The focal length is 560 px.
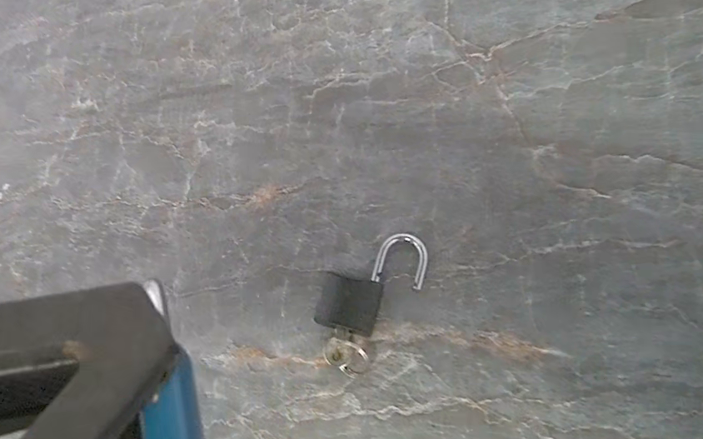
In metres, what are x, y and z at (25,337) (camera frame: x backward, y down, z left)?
(-0.084, 0.019, 0.055)

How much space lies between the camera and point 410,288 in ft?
1.083

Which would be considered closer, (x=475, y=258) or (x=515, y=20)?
(x=475, y=258)

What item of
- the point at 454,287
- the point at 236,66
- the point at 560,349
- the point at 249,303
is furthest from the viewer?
the point at 236,66

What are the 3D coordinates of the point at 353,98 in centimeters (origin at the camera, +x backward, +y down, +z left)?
(-38.7, -7.3, 0.3)

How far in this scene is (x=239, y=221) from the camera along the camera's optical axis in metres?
0.372

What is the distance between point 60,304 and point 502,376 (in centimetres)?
25.4

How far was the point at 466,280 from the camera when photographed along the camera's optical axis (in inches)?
12.82

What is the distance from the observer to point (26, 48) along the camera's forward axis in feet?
1.661

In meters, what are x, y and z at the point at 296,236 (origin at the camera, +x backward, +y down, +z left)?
(-0.359, 0.011, 0.036)

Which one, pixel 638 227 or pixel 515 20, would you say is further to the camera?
pixel 515 20

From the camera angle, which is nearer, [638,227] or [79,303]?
[79,303]

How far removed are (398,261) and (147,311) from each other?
0.826ft

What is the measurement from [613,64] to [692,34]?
0.116ft

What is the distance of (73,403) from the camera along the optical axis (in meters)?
0.081

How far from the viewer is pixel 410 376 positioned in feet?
1.025

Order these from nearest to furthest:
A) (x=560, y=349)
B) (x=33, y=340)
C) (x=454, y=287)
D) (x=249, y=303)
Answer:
(x=33, y=340), (x=560, y=349), (x=454, y=287), (x=249, y=303)

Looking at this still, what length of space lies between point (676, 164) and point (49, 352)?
0.317 meters

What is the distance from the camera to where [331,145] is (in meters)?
0.377

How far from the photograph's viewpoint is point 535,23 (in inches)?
14.79

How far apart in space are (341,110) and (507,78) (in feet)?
0.314

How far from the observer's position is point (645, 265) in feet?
1.022

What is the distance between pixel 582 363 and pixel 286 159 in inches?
7.75
